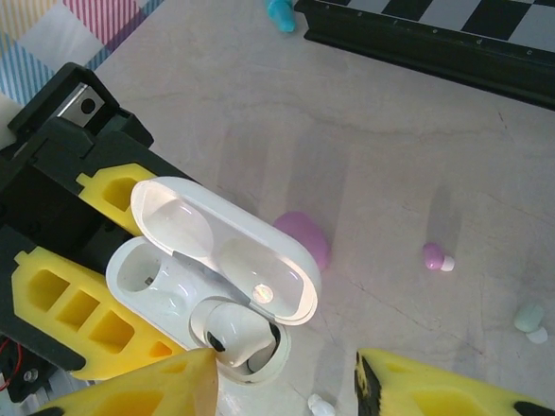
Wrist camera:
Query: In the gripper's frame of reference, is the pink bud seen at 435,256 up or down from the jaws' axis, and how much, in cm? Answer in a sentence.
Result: The up/down offset of the pink bud seen at 435,256 from the tool axis, in the gripper's own frame, is 7.5 centimetres down.
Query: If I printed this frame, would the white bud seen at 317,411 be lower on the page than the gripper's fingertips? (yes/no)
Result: Yes.
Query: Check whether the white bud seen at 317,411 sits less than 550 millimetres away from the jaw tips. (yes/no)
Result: Yes
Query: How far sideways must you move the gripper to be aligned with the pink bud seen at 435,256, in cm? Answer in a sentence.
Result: The arm's lateral step to align the jaws with the pink bud seen at 435,256 is 11.9 centimetres right.
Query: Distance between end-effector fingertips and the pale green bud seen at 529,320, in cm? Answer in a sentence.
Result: The gap between the jaw tips and the pale green bud seen at 529,320 is about 23.6 centimetres.
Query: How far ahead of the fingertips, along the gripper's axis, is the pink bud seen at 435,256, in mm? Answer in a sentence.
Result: Along the tool axis, the pink bud seen at 435,256 sits beyond the tool tip by 182 millimetres.
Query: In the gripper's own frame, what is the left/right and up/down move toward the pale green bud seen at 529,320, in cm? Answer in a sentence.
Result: The in-plane displacement from the gripper axis to the pale green bud seen at 529,320 amounts to 17.0 centimetres right and 9.7 centimetres down.
